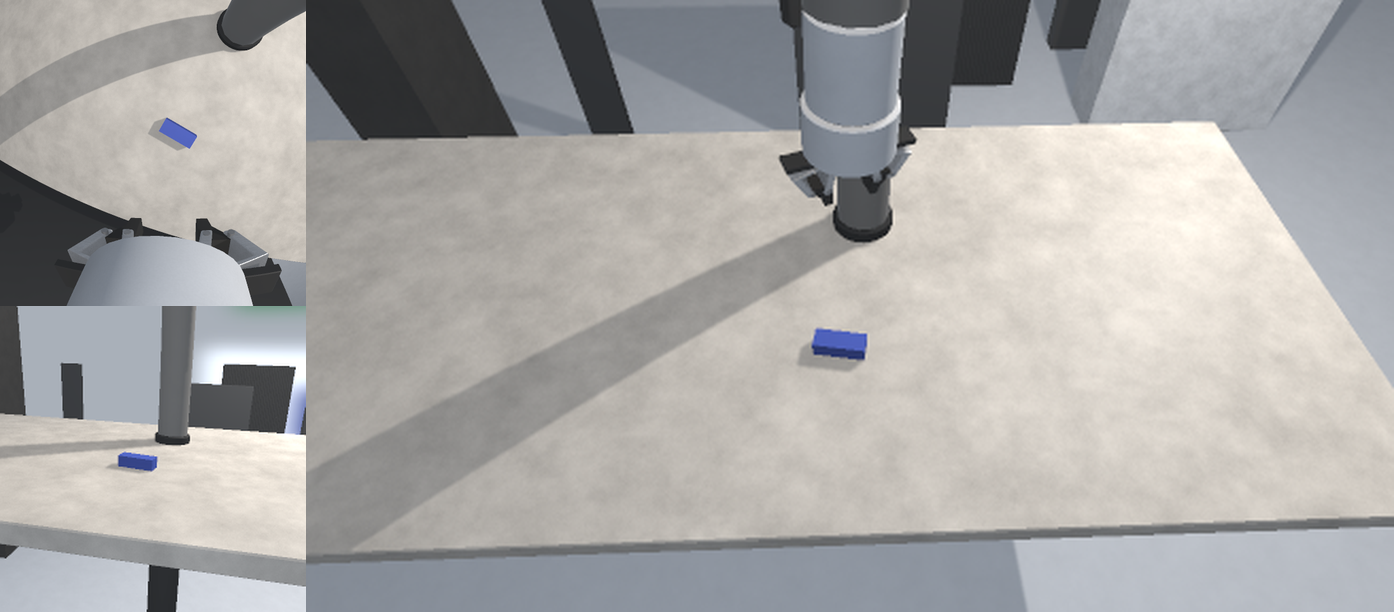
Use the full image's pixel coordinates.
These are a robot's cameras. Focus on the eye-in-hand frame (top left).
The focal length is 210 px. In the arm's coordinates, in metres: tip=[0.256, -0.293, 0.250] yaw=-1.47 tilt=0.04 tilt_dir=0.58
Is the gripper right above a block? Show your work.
Block: pixel (178, 132)
Going straight down, the gripper lands at: (180, 141)
Offset right in the picture: about -0.004 m
Offset up in the picture: about 0.021 m
Picture right, in the arm's axes = (cos(yaw), sin(yaw)) = (cos(-1.47), sin(-1.47)) = (0.101, -0.995)
Picture up, in the arm's axes = (-sin(yaw), cos(yaw)) = (0.995, 0.101)
Move = offset right * picture right + offset up * picture up = -0.004 * (0.101, -0.995) + 0.021 * (0.995, 0.101) = (0.020, 0.006) m
Target = tip + move = (0.256, -0.293) + (0.020, 0.006) = (0.276, -0.287) m
Length of the move = sqrt(0.020^2 + 0.006^2) = 0.021 m
Lined up (within 0.02 m)? 0.021 >= 0.02, so no
